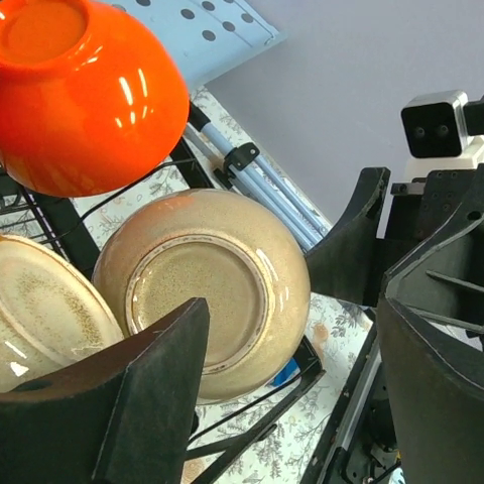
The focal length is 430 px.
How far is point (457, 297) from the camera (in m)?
0.240
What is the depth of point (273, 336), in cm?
18.9
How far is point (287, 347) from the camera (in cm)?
20.0
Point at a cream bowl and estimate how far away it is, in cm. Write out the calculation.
Pixel: (202, 246)
Endpoints: (137, 210), (288, 361)
Size in the image = √((288 − 137)² + (361 − 210)²) = 214 px
Physical size ≈ 9.8 cm
Distance = focal length × physical size ÷ size in the image = 430 × 9.8 ÷ 214 = 19.7 cm
